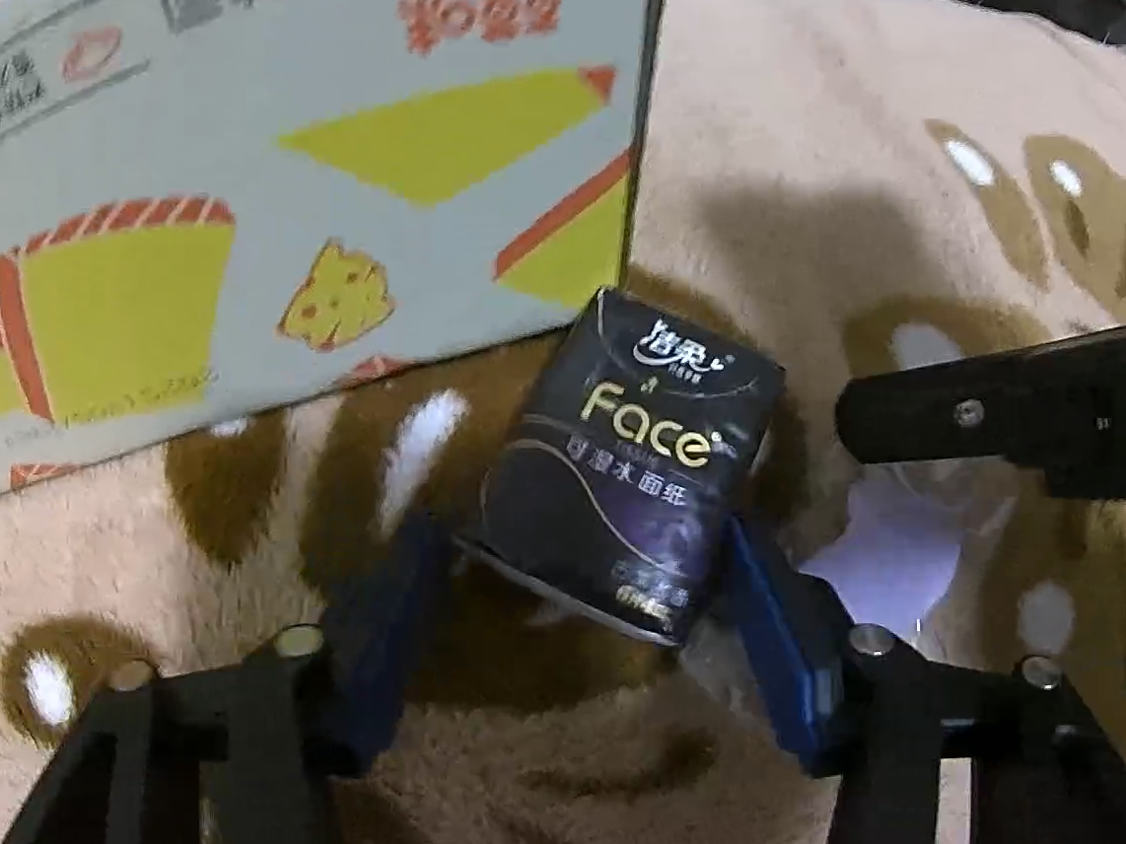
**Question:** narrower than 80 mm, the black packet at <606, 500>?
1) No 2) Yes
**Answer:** 2

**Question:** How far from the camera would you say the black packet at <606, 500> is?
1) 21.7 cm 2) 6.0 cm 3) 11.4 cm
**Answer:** 3

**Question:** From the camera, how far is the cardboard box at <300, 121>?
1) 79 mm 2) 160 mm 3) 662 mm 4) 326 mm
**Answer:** 1

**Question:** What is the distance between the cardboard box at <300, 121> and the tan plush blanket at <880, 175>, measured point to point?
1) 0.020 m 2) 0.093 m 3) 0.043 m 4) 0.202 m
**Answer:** 4

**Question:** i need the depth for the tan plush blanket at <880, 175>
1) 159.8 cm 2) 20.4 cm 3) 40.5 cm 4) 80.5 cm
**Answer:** 2

